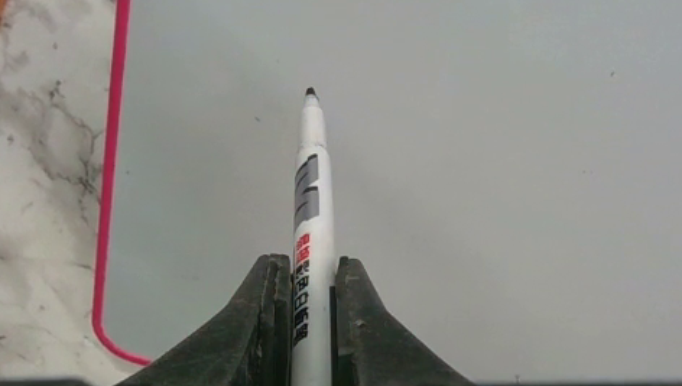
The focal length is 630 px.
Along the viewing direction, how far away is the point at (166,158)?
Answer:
29.7 cm
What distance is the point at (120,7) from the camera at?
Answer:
26.3 cm
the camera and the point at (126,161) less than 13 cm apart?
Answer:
No
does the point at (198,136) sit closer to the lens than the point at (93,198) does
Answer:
Yes
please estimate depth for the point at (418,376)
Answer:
8.0 cm
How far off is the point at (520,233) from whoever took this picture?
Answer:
29.5 cm
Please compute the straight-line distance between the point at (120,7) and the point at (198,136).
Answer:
6.4 cm
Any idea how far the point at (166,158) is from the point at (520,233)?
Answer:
17.1 cm
